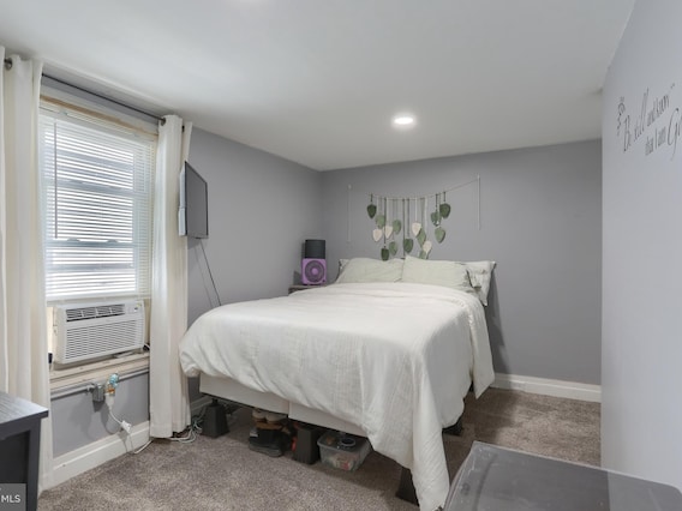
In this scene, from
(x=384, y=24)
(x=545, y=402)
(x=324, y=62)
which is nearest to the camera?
(x=384, y=24)

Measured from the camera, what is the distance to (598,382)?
346cm

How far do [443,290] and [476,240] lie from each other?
875 mm

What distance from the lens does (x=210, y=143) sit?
3226 millimetres

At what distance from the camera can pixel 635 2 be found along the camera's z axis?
1.57 meters

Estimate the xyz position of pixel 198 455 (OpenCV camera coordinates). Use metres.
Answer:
(-0.88, 1.24, 2.45)

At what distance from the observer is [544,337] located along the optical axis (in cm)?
365

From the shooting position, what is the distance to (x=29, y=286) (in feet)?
6.39

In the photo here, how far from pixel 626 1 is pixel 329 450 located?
2.54 meters

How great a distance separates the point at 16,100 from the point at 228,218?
168 centimetres

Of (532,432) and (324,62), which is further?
(532,432)

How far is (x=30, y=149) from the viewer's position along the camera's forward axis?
196 centimetres

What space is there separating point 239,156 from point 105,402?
2.18 m

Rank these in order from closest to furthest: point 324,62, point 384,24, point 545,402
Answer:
point 384,24, point 324,62, point 545,402

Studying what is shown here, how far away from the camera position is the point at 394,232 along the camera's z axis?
4294mm

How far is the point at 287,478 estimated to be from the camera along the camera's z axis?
2.21 m

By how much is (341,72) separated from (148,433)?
257 cm

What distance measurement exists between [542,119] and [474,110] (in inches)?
22.6

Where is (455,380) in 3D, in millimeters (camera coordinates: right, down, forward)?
(633, 696, 2244)

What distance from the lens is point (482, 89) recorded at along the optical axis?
7.92 feet

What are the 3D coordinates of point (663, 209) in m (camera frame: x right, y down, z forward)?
(0.89, -0.13, 1.14)

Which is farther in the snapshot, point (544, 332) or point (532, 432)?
point (544, 332)

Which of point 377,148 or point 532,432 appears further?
point 377,148
